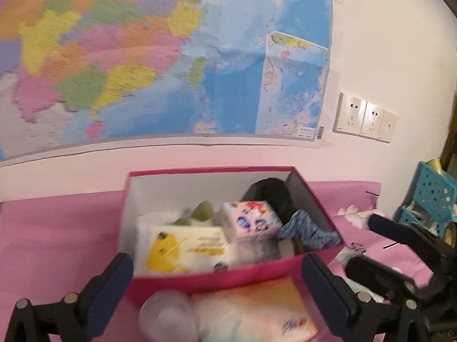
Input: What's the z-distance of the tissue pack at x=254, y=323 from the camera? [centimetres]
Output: Estimated at 17.2 centimetres.
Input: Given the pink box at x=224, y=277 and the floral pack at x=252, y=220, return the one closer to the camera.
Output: It looks like the pink box is nearer.
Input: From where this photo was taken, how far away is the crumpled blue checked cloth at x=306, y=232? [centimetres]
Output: Estimated at 21.9 centimetres.
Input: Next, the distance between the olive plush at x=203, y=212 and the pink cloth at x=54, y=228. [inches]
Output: Roughly 12.0 inches.
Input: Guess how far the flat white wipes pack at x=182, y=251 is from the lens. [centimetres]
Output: It's roughly 22.7 centimetres from the lens.
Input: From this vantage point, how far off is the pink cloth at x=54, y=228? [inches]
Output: Approximately 11.8 inches.
